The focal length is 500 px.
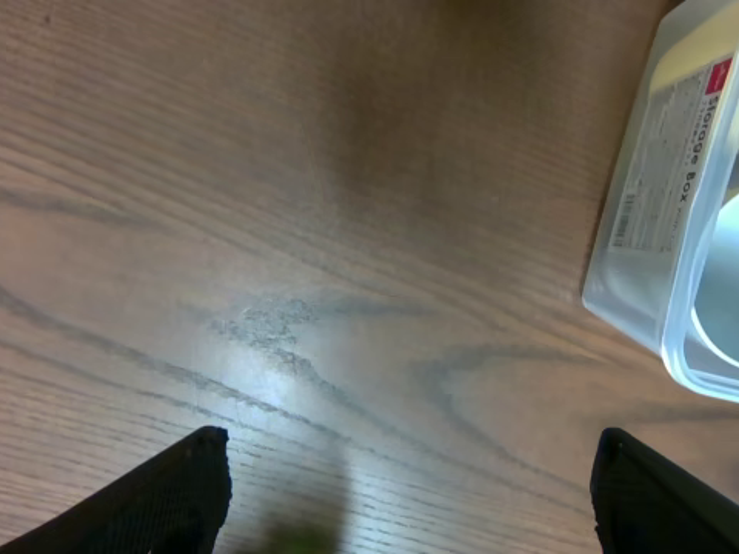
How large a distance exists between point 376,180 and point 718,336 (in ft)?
0.56

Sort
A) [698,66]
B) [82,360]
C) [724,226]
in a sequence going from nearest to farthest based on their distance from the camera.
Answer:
[698,66] < [724,226] < [82,360]

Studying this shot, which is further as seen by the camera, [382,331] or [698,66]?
[382,331]

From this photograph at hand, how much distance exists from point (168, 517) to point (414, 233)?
0.20 m

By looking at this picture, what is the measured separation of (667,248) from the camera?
0.18 meters

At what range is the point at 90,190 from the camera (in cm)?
25.3

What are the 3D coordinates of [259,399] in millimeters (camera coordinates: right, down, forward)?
(-58, 65, 271)

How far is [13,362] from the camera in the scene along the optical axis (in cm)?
26.3

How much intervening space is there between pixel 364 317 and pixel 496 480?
123 millimetres

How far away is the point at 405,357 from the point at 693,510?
8.33 inches

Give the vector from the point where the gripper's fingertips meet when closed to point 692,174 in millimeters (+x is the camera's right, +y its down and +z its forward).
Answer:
(112, -71, 79)

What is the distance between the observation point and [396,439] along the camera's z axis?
0.908 feet

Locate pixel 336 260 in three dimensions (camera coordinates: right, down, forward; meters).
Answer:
(-0.016, -0.008, 0.262)

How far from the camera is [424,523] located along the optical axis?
28.5 centimetres

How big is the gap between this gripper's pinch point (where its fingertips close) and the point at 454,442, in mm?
197

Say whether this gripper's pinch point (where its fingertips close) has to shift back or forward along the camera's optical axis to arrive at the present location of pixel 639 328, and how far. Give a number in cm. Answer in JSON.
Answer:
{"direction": "forward", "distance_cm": 10.1}

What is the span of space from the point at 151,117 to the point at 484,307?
0.19m

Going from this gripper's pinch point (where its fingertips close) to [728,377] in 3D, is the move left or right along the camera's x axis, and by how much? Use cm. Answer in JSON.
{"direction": "right", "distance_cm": 13.1}

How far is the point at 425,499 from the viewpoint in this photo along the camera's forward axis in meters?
0.28

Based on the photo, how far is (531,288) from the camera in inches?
10.53

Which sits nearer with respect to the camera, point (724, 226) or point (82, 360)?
point (724, 226)

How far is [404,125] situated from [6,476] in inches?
10.82

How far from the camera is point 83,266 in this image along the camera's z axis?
258mm

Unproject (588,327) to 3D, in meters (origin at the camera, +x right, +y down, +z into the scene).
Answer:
(0.123, 0.028, 0.272)

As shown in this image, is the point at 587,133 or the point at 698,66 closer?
the point at 698,66

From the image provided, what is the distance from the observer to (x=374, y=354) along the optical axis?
270 millimetres

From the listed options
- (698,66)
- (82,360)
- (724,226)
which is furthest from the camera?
(82,360)
